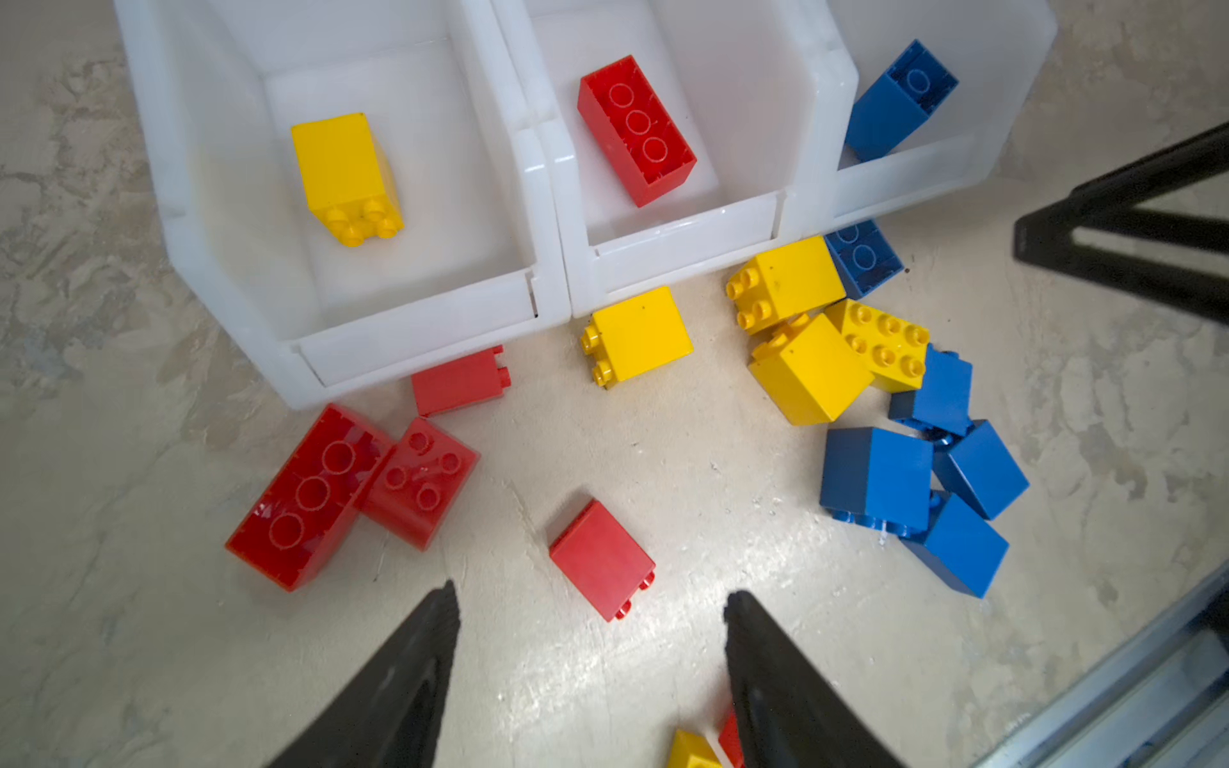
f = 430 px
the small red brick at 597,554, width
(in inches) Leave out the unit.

1.6

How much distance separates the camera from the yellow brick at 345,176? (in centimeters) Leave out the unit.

18.3

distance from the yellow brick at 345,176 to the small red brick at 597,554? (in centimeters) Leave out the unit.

18.7

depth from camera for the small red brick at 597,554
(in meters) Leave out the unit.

0.189

